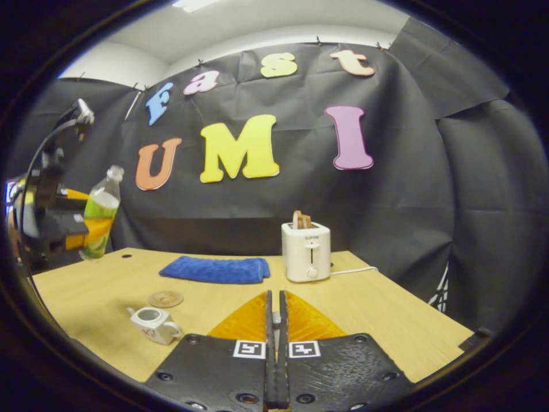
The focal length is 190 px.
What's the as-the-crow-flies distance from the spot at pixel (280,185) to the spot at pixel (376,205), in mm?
~371 mm
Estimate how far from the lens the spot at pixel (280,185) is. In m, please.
0.699 m.
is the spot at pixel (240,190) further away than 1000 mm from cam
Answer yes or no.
no
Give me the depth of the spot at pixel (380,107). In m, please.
It's about 0.555 m away.
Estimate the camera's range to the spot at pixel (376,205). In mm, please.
599 mm.
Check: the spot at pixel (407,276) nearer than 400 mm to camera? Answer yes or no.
no
